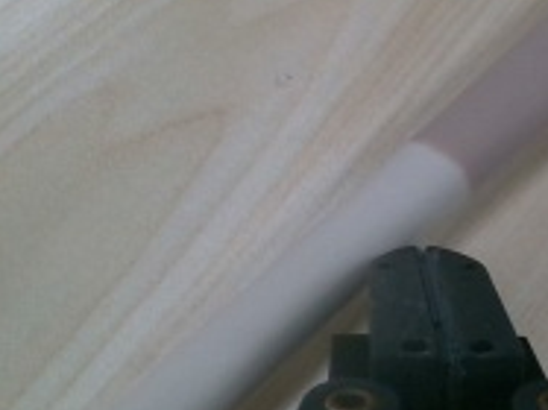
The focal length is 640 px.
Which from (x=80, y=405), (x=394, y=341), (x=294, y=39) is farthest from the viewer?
(x=294, y=39)

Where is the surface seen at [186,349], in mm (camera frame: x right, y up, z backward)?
(-15, -26, -114)

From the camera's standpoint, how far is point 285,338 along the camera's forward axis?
0.095 meters

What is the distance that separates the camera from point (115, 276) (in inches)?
4.78

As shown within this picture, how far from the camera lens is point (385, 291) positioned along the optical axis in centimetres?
8.7

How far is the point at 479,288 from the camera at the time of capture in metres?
0.084

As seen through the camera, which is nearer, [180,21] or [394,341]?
[394,341]

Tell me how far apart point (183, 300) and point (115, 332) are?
1.3cm

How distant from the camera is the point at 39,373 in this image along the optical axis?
4.53 inches

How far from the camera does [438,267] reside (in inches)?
3.51

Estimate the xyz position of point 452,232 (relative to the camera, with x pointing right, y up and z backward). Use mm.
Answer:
(32, -5, -109)

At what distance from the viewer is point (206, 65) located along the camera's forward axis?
0.457 ft

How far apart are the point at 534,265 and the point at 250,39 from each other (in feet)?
0.249

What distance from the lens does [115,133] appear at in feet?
0.440

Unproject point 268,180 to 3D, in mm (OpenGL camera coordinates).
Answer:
(-1, 5, -127)

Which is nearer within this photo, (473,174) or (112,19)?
(473,174)

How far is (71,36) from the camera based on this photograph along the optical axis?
5.71 inches

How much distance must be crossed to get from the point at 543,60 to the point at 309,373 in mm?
73

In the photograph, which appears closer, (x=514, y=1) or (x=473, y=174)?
(x=473, y=174)

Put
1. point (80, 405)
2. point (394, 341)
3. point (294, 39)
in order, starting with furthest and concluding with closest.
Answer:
point (294, 39)
point (80, 405)
point (394, 341)

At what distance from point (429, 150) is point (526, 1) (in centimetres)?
4.8

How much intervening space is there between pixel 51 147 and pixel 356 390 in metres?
0.089

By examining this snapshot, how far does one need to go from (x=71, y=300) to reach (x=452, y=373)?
0.075m
